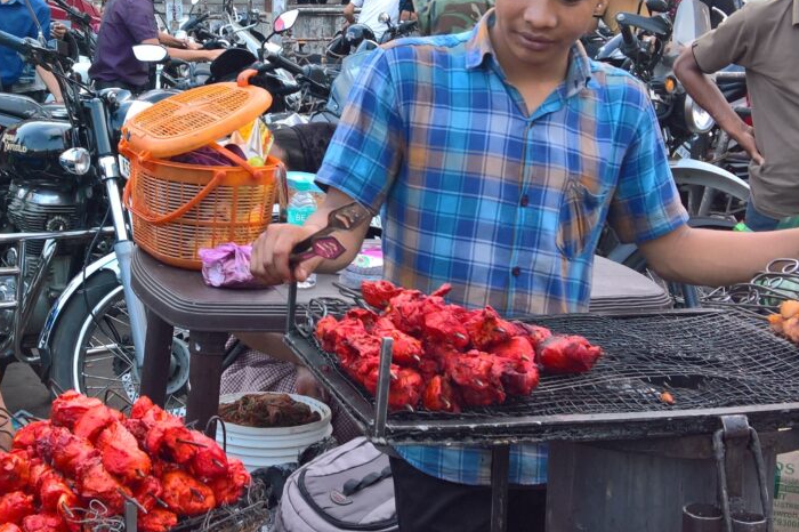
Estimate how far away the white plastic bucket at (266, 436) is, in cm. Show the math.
Edge pixels: (215, 432), (332, 432)
Actual size ≈ 38.6 cm
Size in pixels = 332 − 215 = 117 px
Focal length ≈ 1170 px
Distance = focal length × actual size / size in pixels = 1170 × 38.6 / 117 = 386.0 cm
